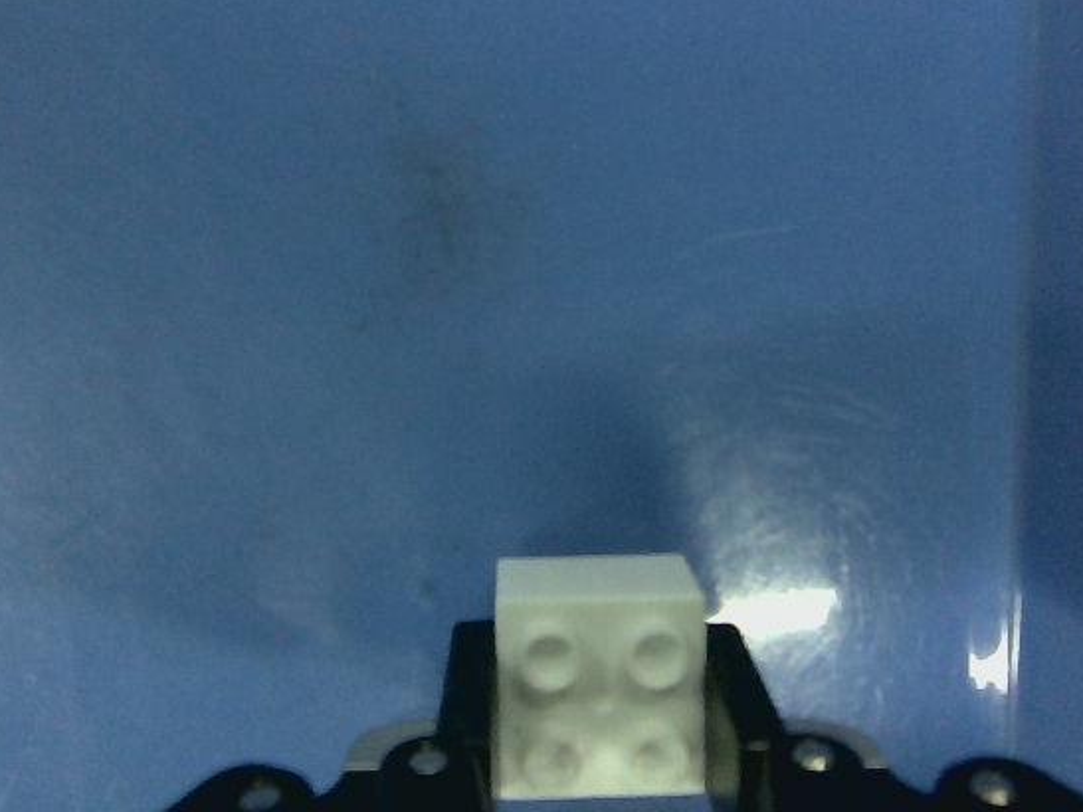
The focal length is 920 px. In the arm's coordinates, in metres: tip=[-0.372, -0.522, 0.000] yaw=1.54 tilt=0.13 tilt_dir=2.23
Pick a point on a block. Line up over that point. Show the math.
Block: at (596, 632)
Going straight down, the gripper lands at: (604, 669)
Error right in the picture ~ -0.004 m
Error up in the picture ~ 0.014 m
Picture right, in the arm's axes = (cos(yaw), sin(yaw)) = (cos(1.54), sin(1.54)) = (0.031, 1.000)
Picture up, in the arm's axes = (-sin(yaw), cos(yaw)) = (-1.000, 0.031)
Move = error right * picture right + error up * picture up = -0.004 * (0.031, 1.000) + 0.014 * (-1.000, 0.031) = (-0.014, -0.004) m
Target = tip + move = (-0.372, -0.522) + (-0.014, -0.004) = (-0.386, -0.526) m
Length of the move = sqrt((-0.014)**2 + (-0.004)**2) = 0.015 m
Lined up to begin with (within 0.02 m)? 0.015 < 0.02, so yes
